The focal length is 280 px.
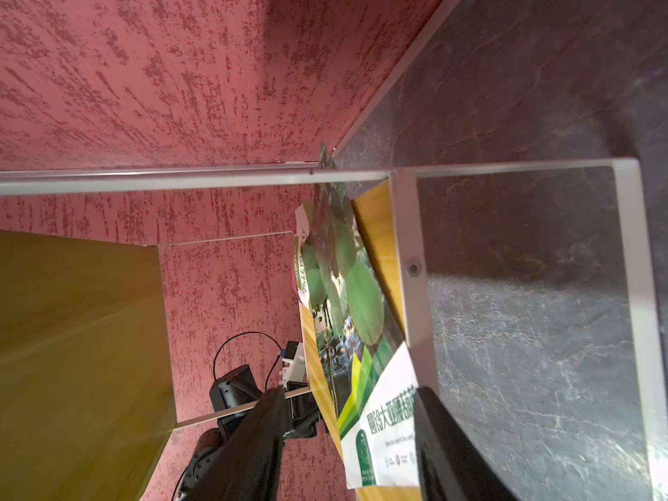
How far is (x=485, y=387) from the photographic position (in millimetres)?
294

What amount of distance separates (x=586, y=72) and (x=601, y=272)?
0.122 meters

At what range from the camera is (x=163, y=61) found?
0.359 meters

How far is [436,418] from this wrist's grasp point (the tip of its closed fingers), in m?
0.030

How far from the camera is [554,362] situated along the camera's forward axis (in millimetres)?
217

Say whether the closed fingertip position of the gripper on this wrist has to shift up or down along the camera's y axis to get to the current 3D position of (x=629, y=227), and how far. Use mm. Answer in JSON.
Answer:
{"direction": "up", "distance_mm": 62}

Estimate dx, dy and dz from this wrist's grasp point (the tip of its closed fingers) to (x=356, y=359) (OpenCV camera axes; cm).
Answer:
(0.9, 1.0, 6.8)

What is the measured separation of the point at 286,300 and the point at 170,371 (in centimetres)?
46.8

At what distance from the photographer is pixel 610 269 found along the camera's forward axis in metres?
0.175

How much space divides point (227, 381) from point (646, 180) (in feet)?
1.796

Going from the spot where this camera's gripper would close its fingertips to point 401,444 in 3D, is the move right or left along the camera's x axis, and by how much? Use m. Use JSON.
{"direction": "right", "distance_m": 0.027}

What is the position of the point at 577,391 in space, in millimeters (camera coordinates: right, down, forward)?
(181, 98, 203)

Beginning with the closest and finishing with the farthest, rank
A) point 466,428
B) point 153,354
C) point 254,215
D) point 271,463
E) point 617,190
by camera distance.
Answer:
point 271,463
point 617,190
point 153,354
point 466,428
point 254,215

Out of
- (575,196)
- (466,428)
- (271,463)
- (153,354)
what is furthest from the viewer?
(466,428)

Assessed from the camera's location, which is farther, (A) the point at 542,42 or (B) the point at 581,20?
(A) the point at 542,42

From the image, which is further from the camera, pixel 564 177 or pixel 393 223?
pixel 564 177

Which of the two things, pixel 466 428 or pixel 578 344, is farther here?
pixel 466 428

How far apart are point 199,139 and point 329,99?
286 mm

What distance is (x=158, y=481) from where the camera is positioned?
0.726 m

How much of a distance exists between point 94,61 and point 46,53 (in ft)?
0.138

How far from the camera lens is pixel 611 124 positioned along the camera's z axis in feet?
0.542

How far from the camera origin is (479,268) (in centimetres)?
28.1

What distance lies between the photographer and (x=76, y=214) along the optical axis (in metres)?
0.678

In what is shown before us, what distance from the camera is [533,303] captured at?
229 mm

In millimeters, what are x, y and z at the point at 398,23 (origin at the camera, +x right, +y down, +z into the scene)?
(80, -263, 340)

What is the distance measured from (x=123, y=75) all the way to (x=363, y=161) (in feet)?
1.208

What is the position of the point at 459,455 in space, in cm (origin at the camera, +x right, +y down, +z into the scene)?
(3.1, 4.6, 6.8)
